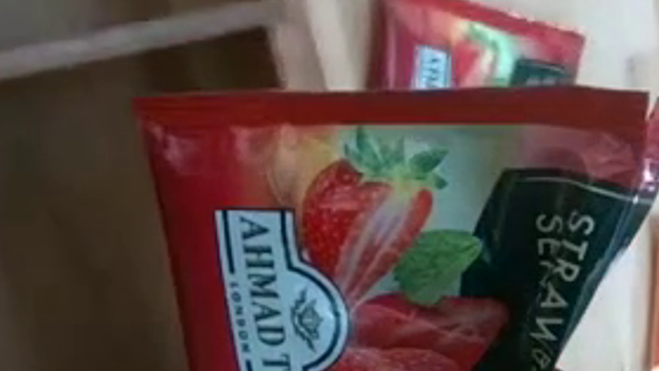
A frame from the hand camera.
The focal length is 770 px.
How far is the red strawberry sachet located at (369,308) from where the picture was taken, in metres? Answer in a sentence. The estimated depth of the red strawberry sachet located at (369,308) from the camera is 0.107 m.
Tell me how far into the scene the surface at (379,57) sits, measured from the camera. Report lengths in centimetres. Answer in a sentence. The surface at (379,57) is at a depth of 20.4 cm.
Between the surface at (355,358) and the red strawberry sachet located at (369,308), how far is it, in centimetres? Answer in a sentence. The red strawberry sachet located at (369,308) and the surface at (355,358) sit about 0.8 cm from each other.
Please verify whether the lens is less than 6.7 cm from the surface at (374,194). no
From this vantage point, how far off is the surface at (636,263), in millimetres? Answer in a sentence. The range from the camera to the surface at (636,263) is 272 mm.
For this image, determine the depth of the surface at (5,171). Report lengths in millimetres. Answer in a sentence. The surface at (5,171) appears at a camera distance of 155 mm.
